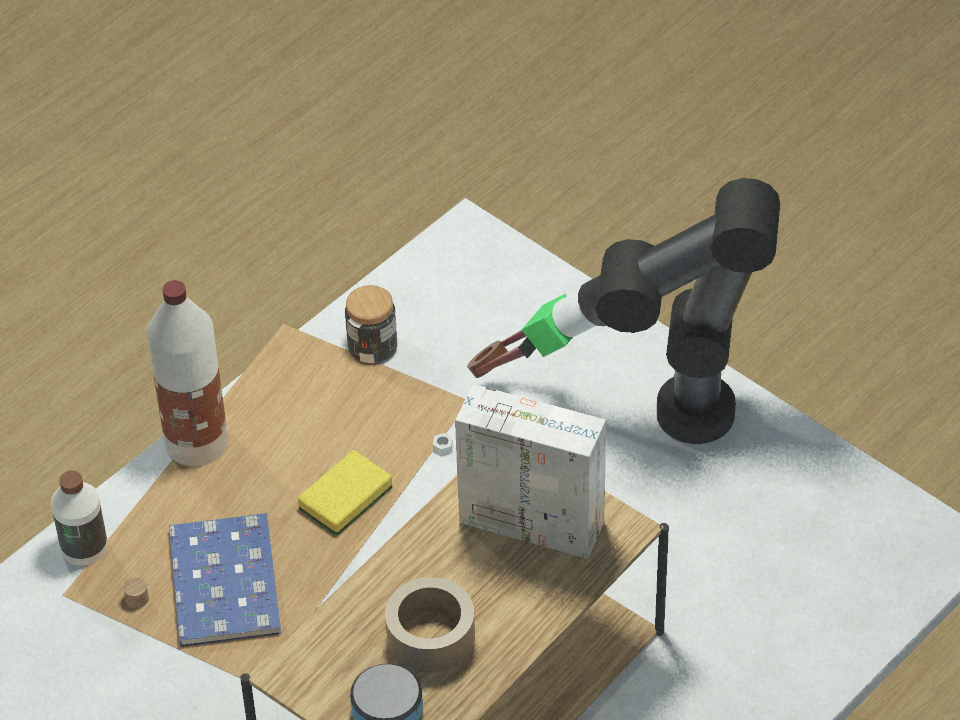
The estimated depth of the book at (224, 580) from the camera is 3.78m.
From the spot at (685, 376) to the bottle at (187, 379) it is 0.67m.
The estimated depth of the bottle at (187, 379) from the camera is 3.79m.
